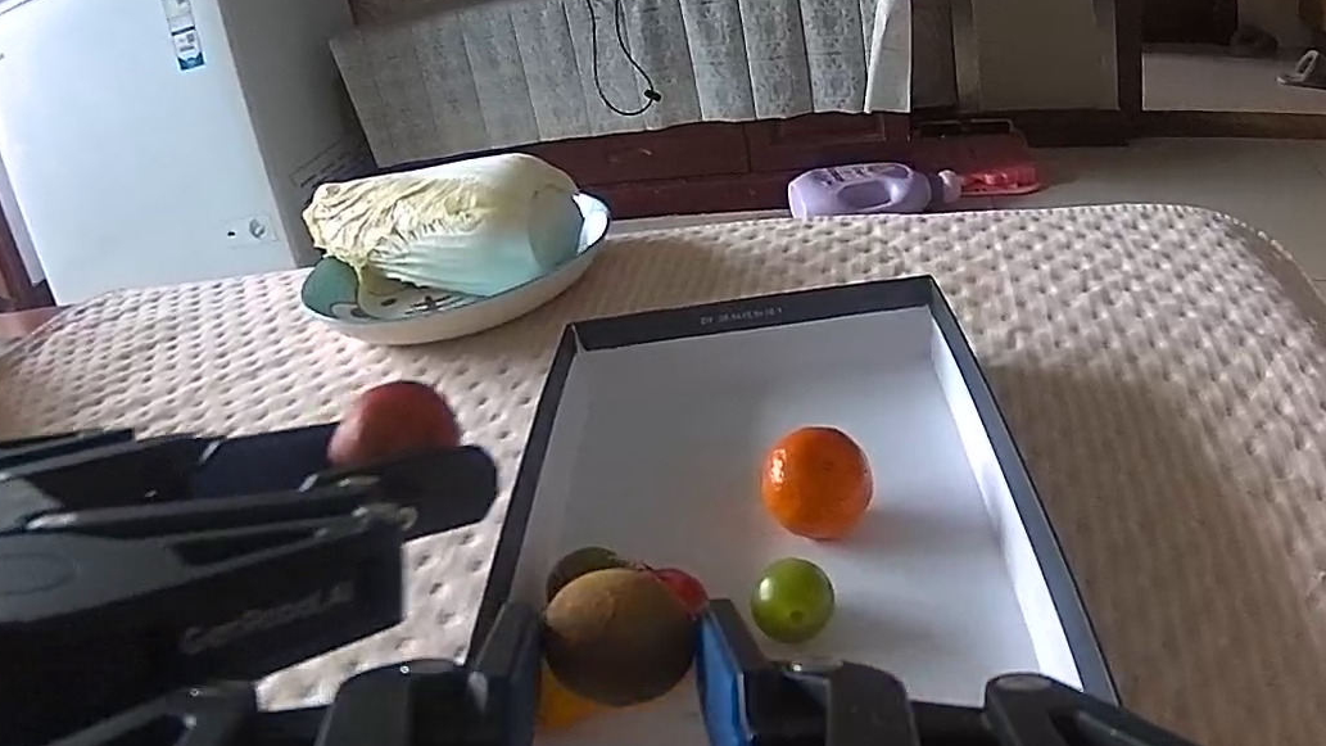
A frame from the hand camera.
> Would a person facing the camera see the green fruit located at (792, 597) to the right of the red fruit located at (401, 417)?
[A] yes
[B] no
B
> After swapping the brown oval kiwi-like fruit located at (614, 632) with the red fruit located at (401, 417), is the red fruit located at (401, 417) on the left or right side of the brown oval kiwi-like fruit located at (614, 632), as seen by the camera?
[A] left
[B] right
B
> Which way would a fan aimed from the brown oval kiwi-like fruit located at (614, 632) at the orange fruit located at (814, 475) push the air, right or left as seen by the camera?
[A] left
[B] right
B
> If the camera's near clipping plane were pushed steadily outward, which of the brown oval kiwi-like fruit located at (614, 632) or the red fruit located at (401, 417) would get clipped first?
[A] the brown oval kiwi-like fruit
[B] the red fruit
A
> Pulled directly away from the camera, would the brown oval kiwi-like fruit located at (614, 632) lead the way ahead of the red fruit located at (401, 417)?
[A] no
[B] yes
A
